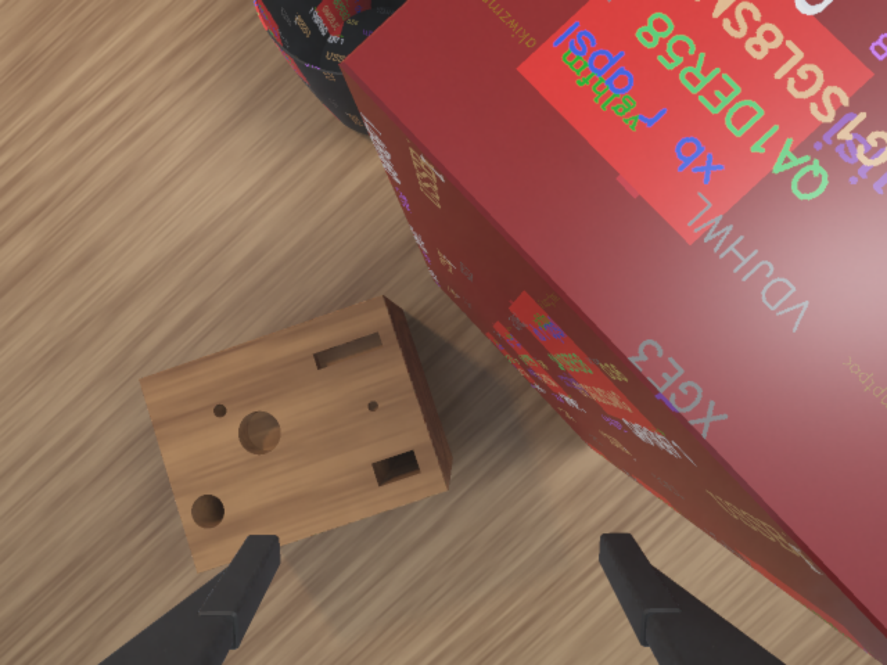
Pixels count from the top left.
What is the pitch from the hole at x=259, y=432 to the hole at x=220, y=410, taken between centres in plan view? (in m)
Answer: 0.022 m
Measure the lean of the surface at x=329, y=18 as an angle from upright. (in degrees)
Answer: 8 degrees
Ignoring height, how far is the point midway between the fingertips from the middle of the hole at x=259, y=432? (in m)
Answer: 0.092 m
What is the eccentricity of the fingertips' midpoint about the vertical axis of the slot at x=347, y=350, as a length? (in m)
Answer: 0.071 m
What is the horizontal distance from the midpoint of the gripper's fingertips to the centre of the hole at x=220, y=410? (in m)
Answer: 0.113 m
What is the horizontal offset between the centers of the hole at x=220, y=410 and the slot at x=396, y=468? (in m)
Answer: 0.089 m
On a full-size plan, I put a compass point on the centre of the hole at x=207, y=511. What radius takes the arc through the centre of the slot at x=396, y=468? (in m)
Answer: 0.092 m
